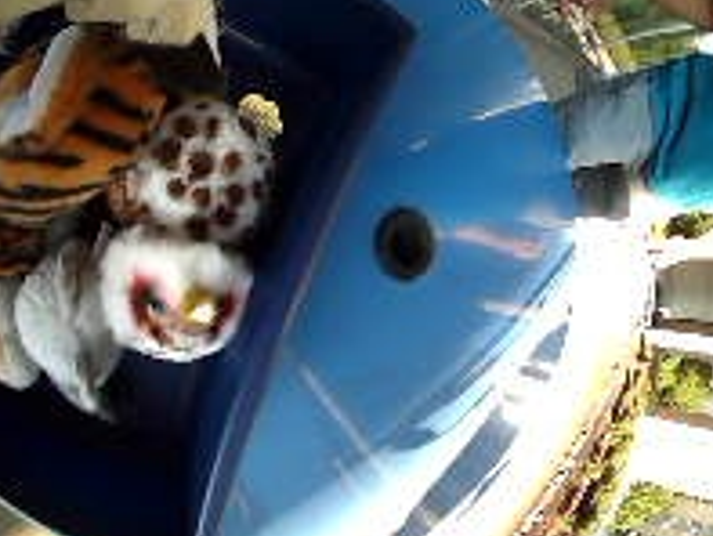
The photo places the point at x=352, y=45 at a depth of seventeen centimetres.
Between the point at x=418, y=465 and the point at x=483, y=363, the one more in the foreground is the point at x=418, y=465.
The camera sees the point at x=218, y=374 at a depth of fifteen centimetres.
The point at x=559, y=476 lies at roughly two hundred fifty-two centimetres from the camera.
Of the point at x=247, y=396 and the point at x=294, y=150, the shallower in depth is the point at x=247, y=396.
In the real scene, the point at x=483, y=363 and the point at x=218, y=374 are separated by thirty-four centimetres, point to point.
